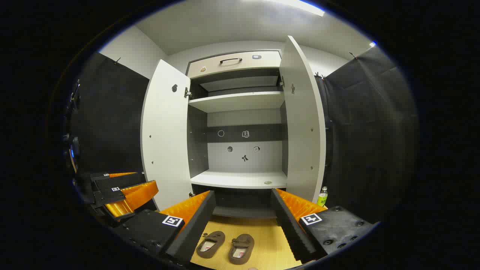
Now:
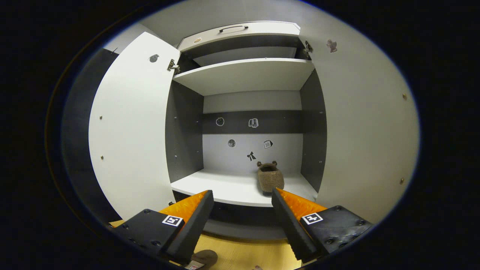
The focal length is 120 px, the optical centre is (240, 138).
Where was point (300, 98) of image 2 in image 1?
[280, 114]
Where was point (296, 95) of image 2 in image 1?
[276, 112]
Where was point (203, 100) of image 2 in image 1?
[207, 116]
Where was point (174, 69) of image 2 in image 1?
[188, 95]
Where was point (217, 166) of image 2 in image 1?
[219, 166]
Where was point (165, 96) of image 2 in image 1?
[185, 118]
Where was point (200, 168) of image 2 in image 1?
[207, 168]
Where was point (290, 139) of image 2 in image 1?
[273, 145]
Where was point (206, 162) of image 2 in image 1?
[211, 164]
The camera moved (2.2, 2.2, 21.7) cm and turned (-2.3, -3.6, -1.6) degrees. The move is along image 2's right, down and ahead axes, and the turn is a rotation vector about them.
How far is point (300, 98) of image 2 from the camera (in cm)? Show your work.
Same point in image 1: (280, 114)
Lens distortion: too large to triangulate
Depth ≈ 48.9 cm
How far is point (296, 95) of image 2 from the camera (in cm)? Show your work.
Same point in image 1: (276, 112)
Lens distortion: too large to triangulate
Depth ≈ 50.5 cm
